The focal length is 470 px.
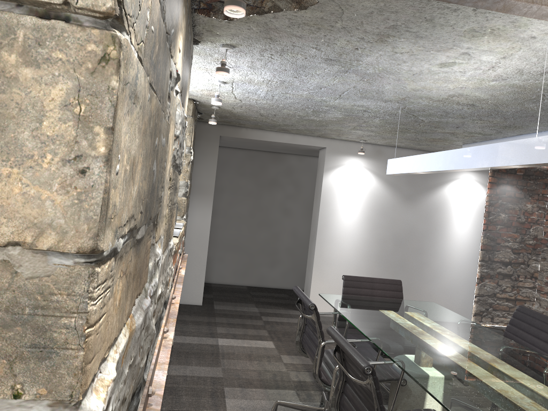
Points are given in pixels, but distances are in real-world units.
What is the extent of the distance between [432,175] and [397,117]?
2.25 meters

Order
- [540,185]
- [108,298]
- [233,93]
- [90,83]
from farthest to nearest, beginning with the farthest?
[540,185] → [233,93] → [108,298] → [90,83]

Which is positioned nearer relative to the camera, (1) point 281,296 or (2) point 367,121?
(2) point 367,121

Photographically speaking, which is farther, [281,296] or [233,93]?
[281,296]

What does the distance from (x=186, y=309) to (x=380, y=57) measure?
151 inches

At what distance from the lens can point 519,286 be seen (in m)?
5.32

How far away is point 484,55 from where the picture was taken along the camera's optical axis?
7.37ft

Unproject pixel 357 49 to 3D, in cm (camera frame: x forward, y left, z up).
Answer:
(237, -41, 78)

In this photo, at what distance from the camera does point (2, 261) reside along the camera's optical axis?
1.82 ft

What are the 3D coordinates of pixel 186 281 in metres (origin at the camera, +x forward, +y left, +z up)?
(5.57, 1.03, -0.90)

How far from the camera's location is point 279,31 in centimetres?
223

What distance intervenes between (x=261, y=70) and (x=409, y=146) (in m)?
3.25

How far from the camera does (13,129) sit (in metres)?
0.54

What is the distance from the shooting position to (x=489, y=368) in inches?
84.4

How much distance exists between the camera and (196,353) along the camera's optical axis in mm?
3969

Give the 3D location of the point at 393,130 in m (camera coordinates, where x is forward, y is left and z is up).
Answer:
(4.71, -1.18, 0.74)

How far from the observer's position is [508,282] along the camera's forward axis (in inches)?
217

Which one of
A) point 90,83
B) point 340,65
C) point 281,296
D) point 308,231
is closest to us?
point 90,83

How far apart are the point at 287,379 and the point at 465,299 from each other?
345 centimetres

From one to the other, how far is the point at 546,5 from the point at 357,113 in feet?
8.30

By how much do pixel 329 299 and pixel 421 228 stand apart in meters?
3.13

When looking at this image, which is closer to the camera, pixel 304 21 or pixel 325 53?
pixel 304 21

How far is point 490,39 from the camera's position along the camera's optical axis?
2039 millimetres
